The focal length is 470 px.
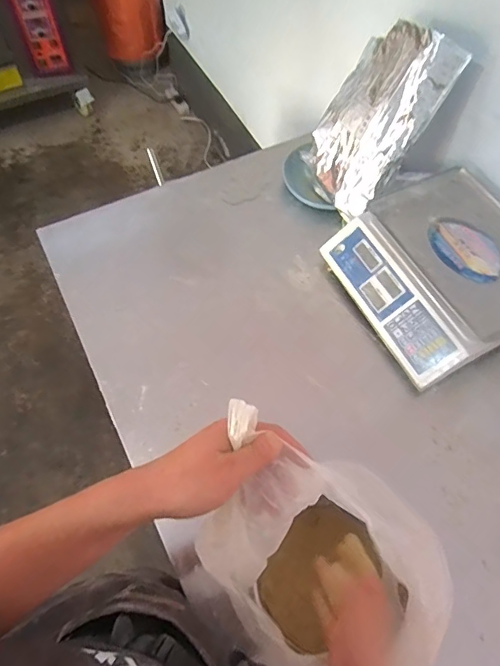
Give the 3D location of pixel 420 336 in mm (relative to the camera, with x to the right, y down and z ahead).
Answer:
(311, 6, 855)

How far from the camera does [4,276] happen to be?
6.307 feet

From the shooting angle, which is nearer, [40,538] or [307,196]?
[40,538]

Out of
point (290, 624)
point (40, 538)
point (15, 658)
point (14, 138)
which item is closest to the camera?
point (15, 658)

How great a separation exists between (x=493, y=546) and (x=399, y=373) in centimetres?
31.6

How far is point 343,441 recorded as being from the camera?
2.962 ft

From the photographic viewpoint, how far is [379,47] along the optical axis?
0.919 meters

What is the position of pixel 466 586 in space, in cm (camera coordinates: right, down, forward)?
(32.8, 38.4, 71.0)

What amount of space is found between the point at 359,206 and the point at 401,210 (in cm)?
8.1

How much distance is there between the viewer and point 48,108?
2.170 metres

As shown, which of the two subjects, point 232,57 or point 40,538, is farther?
point 232,57

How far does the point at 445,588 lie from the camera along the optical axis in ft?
1.487

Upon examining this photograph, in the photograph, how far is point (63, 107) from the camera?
2188 millimetres

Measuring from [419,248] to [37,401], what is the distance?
1.333 meters

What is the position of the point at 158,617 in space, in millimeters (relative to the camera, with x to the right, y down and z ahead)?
(-90, 281, 463)

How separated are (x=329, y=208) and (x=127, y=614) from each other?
32.02 inches

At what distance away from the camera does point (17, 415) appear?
62.70 inches

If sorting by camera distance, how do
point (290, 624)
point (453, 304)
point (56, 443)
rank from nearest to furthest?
point (290, 624) → point (453, 304) → point (56, 443)

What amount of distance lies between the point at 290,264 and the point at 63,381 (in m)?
1.043

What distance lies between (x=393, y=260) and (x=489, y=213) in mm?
182

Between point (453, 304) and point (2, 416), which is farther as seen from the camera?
point (2, 416)

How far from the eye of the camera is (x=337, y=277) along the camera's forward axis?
3.065 feet

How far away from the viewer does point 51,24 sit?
6.377 feet
